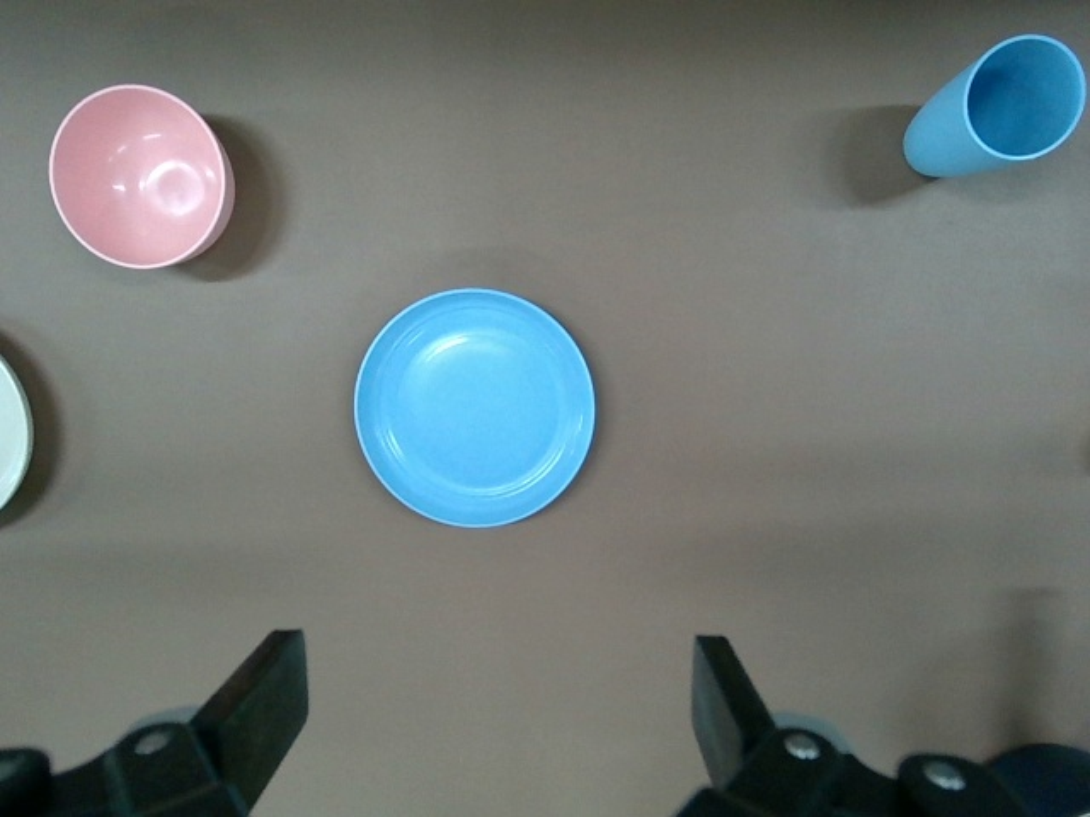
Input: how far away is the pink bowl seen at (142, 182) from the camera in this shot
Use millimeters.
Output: That's 538 mm.
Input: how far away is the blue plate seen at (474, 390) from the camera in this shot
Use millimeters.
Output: That's 559 mm.
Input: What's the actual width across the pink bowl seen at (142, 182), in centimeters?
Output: 13.0 cm wide.
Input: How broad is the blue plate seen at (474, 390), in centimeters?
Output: 19.9 cm, roughly.
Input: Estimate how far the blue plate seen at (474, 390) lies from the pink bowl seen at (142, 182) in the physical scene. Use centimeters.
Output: 32.2 cm
